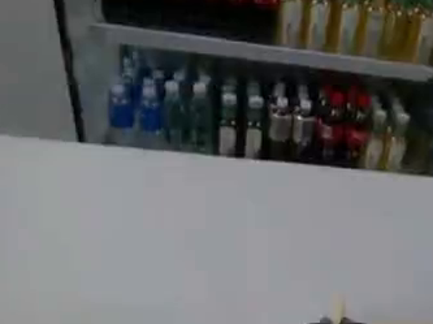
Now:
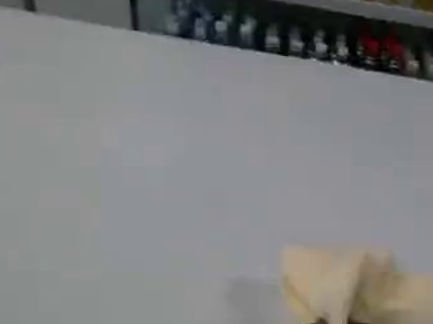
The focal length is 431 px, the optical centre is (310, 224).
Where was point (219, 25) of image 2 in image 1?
[170, 85]
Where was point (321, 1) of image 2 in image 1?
[280, 56]
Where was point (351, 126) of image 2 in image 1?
[319, 269]
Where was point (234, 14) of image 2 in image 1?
[187, 70]
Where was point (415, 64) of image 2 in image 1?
[383, 113]
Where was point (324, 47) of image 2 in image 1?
[285, 102]
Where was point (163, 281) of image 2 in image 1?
out of view
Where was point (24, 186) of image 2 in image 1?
out of view
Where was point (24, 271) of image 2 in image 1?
out of view
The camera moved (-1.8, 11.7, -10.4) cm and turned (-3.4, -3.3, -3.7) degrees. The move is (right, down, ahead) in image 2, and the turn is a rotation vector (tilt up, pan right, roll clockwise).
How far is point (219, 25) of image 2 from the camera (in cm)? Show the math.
Same point in image 1: (170, 85)
Lens distortion: small
With the camera's turn undone = (170, 85) rotated by (3.4, 3.3, 3.7) degrees = (204, 51)
Disparity in y = 51 - 25 = 26 px
Pixels from centre = 51 - 224 = -173 px
Depth = (focal length * move down - pixels from centre * move ahead) / disparity = (431 * 11.7 - (-173) * (-10.4)) / 26 = (5042.7 - 1799.2) / 26 = 3243.5 / 26 = 124.8 cm
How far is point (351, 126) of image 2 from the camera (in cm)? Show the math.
Same point in image 1: (319, 269)
Lens distortion: small
With the camera's turn undone = (319, 269) rotated by (3.4, 3.3, 3.7) degrees = (342, 245)
Disparity in y = 245 - 126 = 119 px
Pixels from centre = 245 - 224 = 21 px
Depth = (focal length * move down - pixels from centre * move ahead) / disparity = (431 * 11.7 - 21 * (-10.4)) / 119 = (5042.7 - (-218.4)) / 119 = 5261.1 / 119 = 44.2 cm
